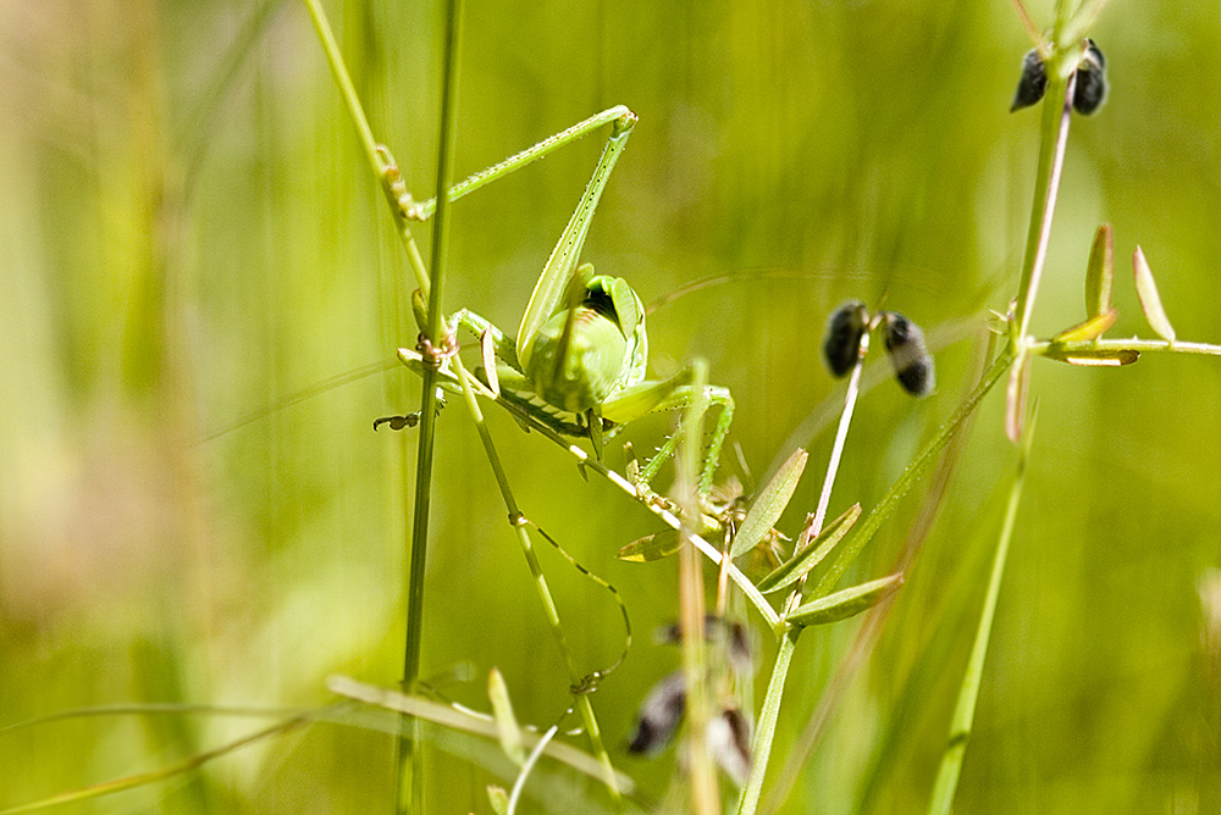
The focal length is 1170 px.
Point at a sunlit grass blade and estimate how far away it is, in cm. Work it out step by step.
Location: (470, 725)
Opposite edges: (329, 678), (634, 783)
Apparent size = sqrt((634 - 329)^2 + (783 - 678)^2) = 323 px
Physical size: about 2.8 cm
Distance from the camera = focal length * physical size / apparent size = 1170 * 2.8 / 323 = 10.1 cm
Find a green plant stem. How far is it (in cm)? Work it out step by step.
Location: (1043, 195)
Opposite edges: (1016, 354), (1057, 44)
Apparent size = sqrt((1057 - 1016)^2 + (354 - 44)^2) = 313 px
Physical size: about 2.6 cm
Distance from the camera = focal length * physical size / apparent size = 1170 * 2.6 / 313 = 9.7 cm
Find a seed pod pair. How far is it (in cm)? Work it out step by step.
Location: (895, 342)
Opposite edges: (827, 323), (934, 372)
Apparent size = sqrt((934 - 827)^2 + (372 - 323)^2) = 118 px
Physical size: about 1.1 cm
Distance from the camera = focal length * physical size / apparent size = 1170 * 1.1 / 118 = 10.9 cm
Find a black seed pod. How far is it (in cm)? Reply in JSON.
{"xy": [909, 355], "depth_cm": 11.1}
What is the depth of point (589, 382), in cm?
10.8
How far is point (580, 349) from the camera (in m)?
0.107
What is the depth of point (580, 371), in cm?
10.7
